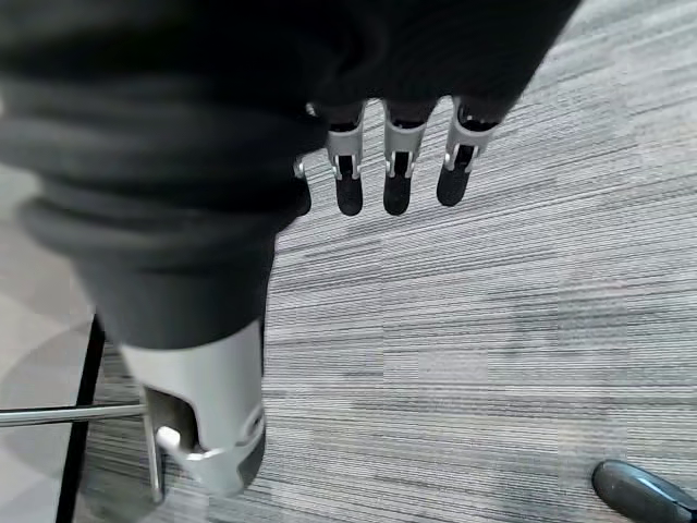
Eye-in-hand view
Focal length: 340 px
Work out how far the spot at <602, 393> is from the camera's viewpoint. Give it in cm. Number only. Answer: 50.3
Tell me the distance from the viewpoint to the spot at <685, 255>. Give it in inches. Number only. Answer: 19.3
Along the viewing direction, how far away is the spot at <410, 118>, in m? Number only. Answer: 0.116
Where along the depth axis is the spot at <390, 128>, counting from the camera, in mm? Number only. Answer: 129
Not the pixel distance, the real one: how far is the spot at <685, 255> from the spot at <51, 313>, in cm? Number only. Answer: 153.4
